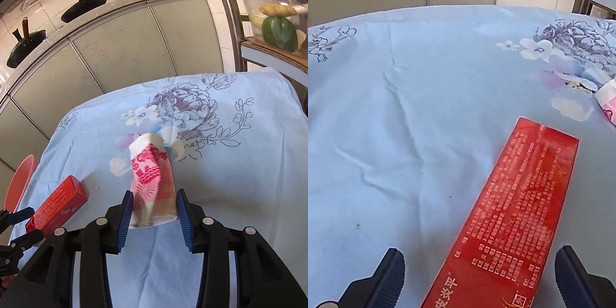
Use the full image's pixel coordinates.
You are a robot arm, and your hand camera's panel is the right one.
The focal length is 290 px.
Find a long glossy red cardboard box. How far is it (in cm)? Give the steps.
Pixel: (498, 241)
Edge pixels: (465, 223), (546, 259)
Size in pixels = √((546 - 465)² + (259 - 223)²) = 89 px
Real size ≈ 3.9 cm
Distance = focal length · real size / size in pixels = 290 · 3.9 / 89 = 12.7 cm
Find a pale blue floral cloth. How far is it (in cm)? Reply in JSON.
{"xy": [372, 124], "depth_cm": 19.0}
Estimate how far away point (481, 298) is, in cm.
10.7
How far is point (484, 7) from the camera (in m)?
0.29
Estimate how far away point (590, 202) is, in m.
0.17
